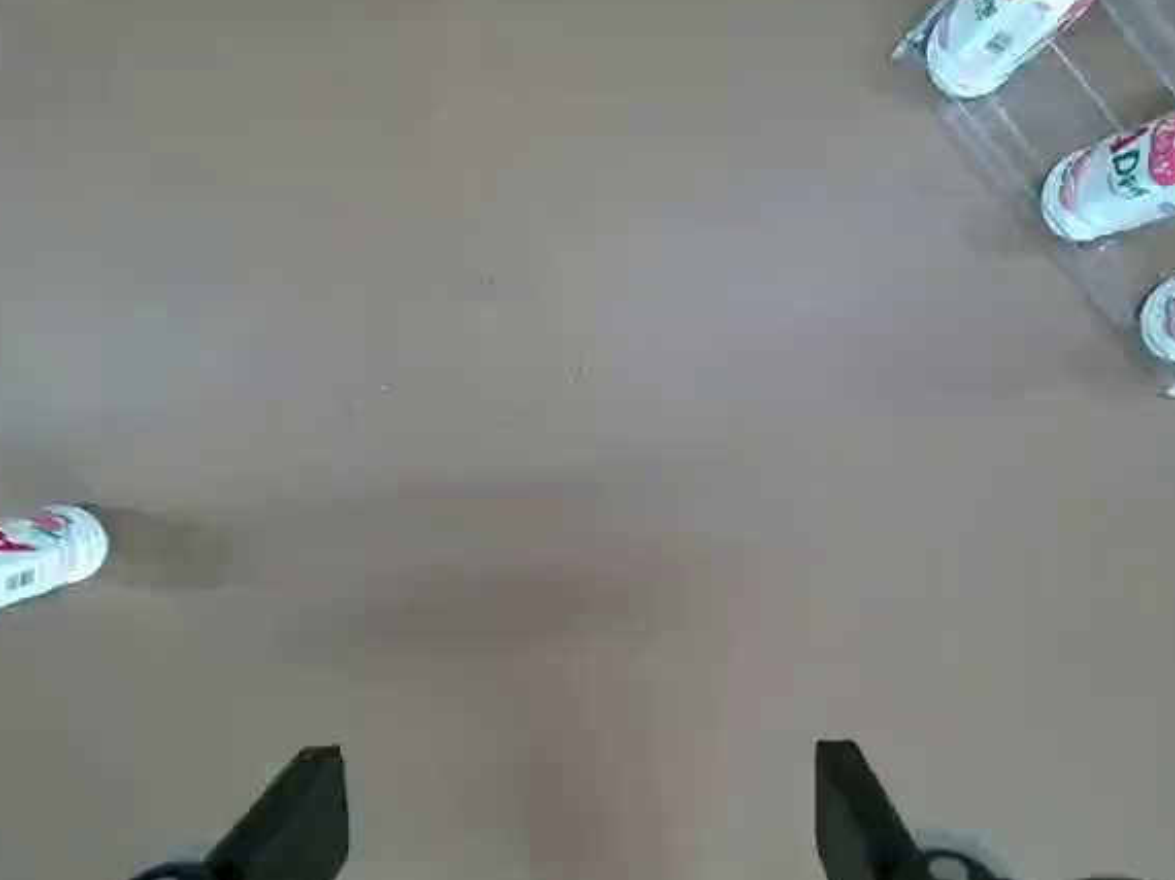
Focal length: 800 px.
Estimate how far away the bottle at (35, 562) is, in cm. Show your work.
Real span ≈ 6.0 cm
Edge pixels: (20, 518), (45, 592)
Span in pixels = √((45 − 20)² + (592 − 518)²) = 78 px
Depth = focal length × real span ÷ span in pixels = 800 × 6.0 ÷ 78 = 61.5 cm
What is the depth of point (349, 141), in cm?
62.4
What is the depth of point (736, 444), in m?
0.642
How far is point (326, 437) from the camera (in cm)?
65.8
